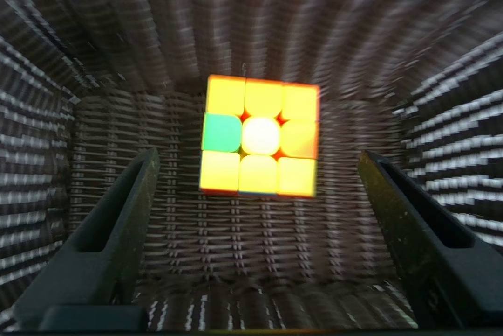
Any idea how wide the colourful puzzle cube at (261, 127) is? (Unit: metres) around 0.054 metres
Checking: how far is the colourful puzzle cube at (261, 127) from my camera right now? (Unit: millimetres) around 141 millimetres
